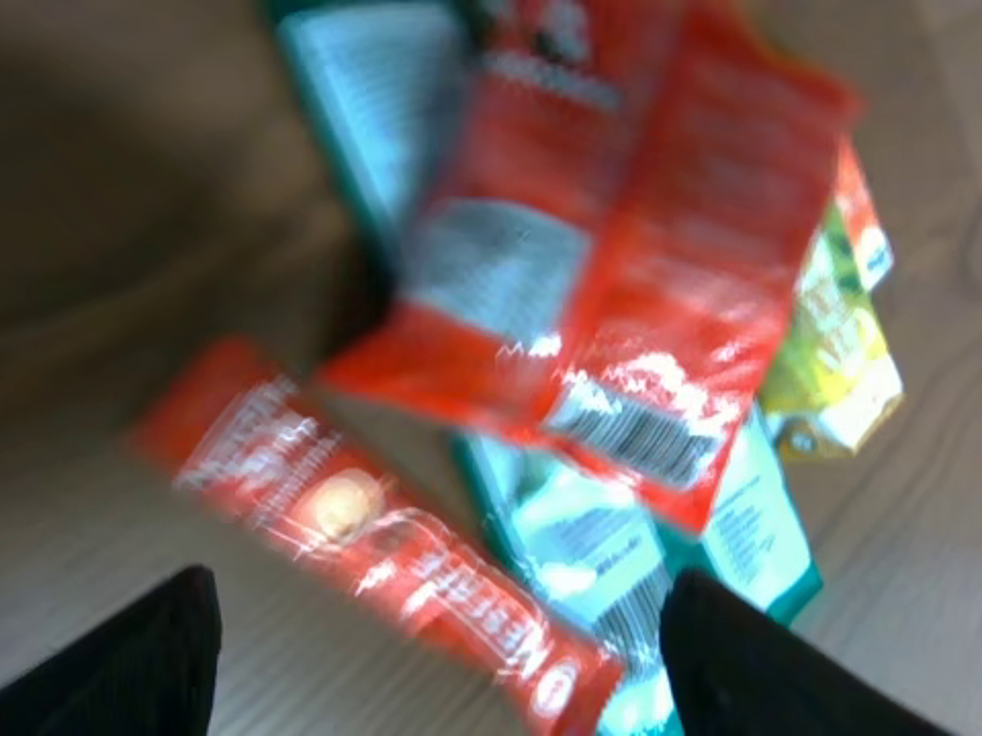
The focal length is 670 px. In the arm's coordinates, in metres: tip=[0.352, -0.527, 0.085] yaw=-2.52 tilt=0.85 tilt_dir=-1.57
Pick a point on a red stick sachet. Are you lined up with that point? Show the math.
Red stick sachet: pixel (371, 542)
Where the gripper would land, going straight down: (244, 559)
Offset right in the image: about 0.028 m
Offset up in the image: about 0.005 m
Image right, in the arm's axes = (cos(yaw), sin(yaw)) = (cos(-2.52), sin(-2.52)) = (-0.813, -0.582)
Image up, in the arm's axes = (-sin(yaw), cos(yaw)) = (0.582, -0.813)
Move = offset right * image right + offset up * image up = 0.028 * (-0.813, -0.582) + 0.005 * (0.582, -0.813) = (-0.020, -0.020) m
Target = tip + move = (0.352, -0.527) + (-0.020, -0.020) = (0.332, -0.547) m
Distance to move = sqrt((-0.020)^2 + (-0.020)^2) = 0.028 m
Lined up (within 0.02 m)? 0.028 >= 0.02, so no
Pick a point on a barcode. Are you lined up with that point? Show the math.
Barcode: pixel (633, 432)
Where the gripper would land, going straight down: (244, 559)
Offset right in the image: about 0.076 m
Offset up in the image: about 0.032 m
Image right, in the arm's axes = (cos(yaw), sin(yaw)) = (cos(-2.52), sin(-2.52)) = (-0.813, -0.582)
Image up, in the arm's axes = (-sin(yaw), cos(yaw)) = (0.582, -0.813)
Move = offset right * image right + offset up * image up = 0.076 * (-0.813, -0.582) + 0.032 * (0.582, -0.813) = (-0.043, -0.070) m
Target = tip + move = (0.352, -0.527) + (-0.043, -0.070) = (0.309, -0.597) m
Distance to move = sqrt((-0.043)^2 + (-0.070)^2) = 0.082 m
Lined up (within 0.02 m)? 0.082 >= 0.02, so no
